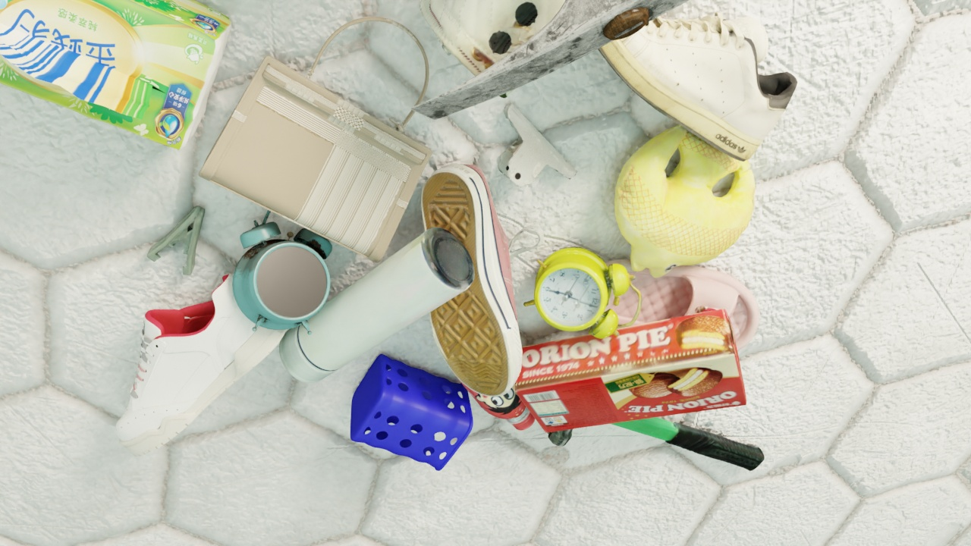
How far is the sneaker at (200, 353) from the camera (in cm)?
71.4
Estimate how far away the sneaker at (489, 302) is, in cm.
71.0
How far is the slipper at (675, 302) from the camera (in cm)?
79.1
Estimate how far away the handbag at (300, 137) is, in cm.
62.2
